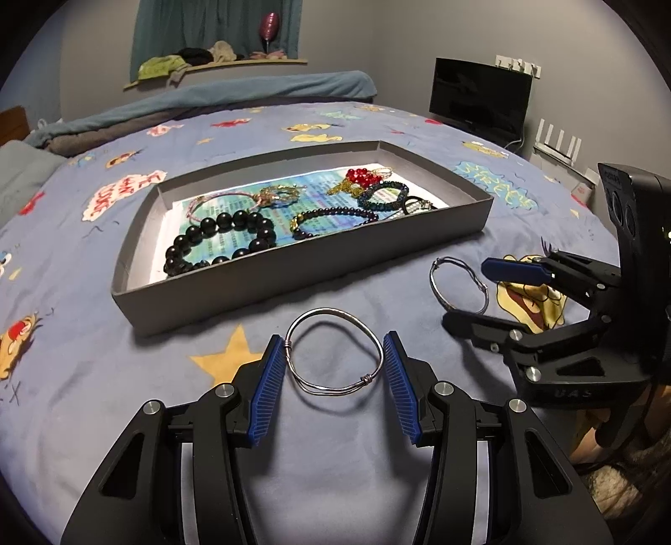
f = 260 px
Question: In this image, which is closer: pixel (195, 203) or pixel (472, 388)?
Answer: pixel (472, 388)

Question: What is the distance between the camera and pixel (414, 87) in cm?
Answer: roughly 162 centimetres

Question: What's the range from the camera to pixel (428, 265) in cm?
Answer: roughly 18 centimetres

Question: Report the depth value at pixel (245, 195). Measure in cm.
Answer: roughly 25 centimetres

